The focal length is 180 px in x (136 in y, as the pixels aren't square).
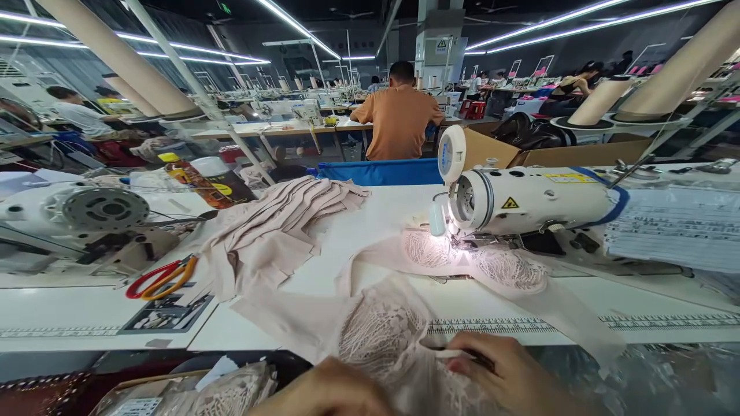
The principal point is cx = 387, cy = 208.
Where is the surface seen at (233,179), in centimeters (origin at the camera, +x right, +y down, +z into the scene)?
(-41.9, -10.3, 49.6)

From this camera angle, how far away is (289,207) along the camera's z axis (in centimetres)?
43.0

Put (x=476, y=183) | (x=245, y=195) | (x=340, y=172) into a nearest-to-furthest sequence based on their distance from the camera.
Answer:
(x=476, y=183) → (x=245, y=195) → (x=340, y=172)

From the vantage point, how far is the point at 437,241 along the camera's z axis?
0.407 m

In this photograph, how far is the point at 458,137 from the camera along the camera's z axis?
0.248 metres

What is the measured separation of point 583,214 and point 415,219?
12.49 inches

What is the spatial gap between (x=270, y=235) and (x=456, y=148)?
40.7 cm

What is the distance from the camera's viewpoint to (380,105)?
1.085 meters

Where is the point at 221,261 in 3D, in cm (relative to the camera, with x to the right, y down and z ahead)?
(-34.3, 14.7, 37.8)

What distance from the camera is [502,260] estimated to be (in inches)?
13.92

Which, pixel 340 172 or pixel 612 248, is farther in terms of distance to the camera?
pixel 340 172

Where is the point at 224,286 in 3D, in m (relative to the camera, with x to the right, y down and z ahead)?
(-0.316, 0.202, 0.353)

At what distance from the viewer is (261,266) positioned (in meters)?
0.376

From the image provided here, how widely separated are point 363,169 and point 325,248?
58.8 cm

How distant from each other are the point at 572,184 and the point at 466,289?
27.6 centimetres

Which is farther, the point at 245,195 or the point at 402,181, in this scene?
the point at 402,181

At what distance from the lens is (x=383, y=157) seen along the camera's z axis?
4.109 ft

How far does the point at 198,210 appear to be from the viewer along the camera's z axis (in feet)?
1.960

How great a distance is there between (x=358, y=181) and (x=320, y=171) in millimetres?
182

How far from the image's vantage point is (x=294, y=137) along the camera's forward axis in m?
1.635

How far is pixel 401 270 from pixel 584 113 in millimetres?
605

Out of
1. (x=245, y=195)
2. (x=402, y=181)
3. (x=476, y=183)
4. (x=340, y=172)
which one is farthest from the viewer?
(x=402, y=181)
